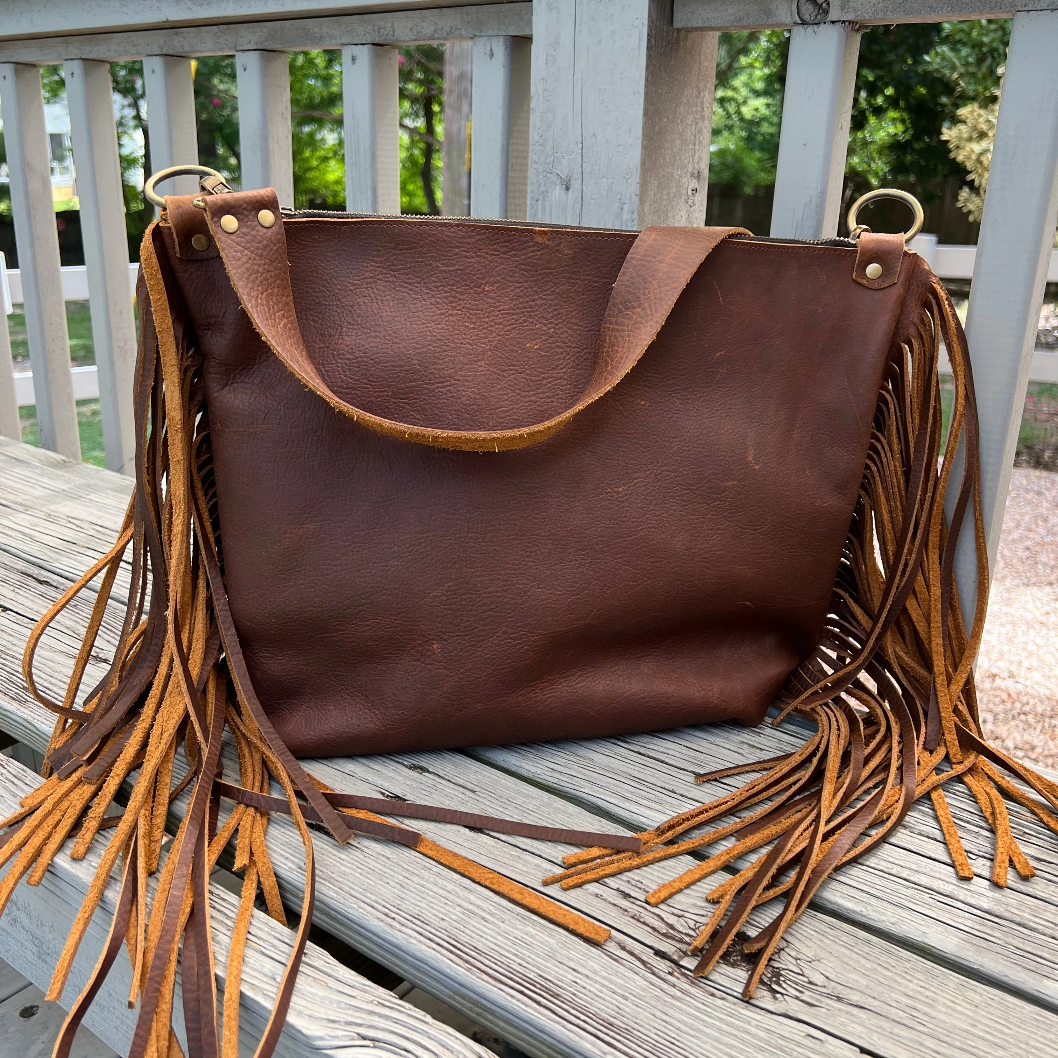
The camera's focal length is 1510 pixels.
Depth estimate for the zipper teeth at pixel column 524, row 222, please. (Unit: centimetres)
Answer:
Roughly 86 centimetres
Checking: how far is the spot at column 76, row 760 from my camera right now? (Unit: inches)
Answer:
Roughly 34 inches
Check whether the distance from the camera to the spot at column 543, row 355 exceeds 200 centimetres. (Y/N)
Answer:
N
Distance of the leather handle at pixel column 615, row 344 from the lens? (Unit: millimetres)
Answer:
Roughly 843 millimetres
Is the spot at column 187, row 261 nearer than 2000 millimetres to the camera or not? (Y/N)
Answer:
Y
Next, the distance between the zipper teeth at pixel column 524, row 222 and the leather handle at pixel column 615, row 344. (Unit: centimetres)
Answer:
Roughly 9 centimetres
